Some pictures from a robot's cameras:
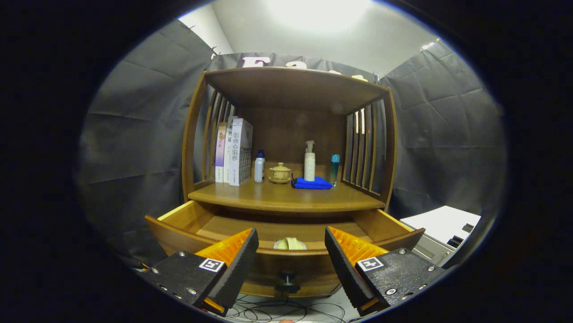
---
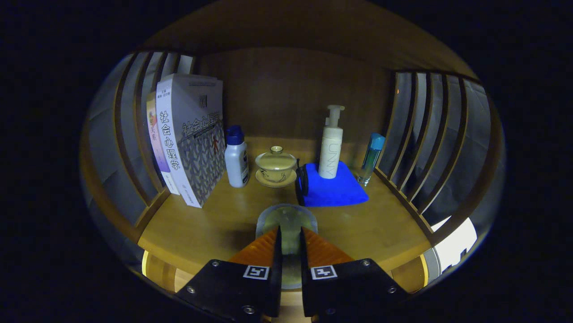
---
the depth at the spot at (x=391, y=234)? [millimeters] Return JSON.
{"value_mm": 188}
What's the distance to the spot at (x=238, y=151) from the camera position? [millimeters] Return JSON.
{"value_mm": 247}
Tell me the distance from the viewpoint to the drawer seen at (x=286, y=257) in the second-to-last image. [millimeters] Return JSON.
{"value_mm": 160}
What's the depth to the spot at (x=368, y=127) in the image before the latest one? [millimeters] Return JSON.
{"value_mm": 466}
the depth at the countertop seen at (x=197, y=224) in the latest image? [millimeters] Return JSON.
{"value_mm": 191}
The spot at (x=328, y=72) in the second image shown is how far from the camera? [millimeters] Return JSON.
{"value_mm": 271}
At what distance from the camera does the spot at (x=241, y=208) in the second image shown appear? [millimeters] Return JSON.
{"value_mm": 243}
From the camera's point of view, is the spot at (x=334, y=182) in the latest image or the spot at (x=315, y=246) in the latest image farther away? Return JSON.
{"value": "spot at (x=334, y=182) in the latest image"}
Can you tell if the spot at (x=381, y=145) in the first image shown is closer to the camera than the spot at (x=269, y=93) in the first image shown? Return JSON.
{"value": false}
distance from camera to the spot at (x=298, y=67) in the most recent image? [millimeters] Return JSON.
{"value_mm": 264}
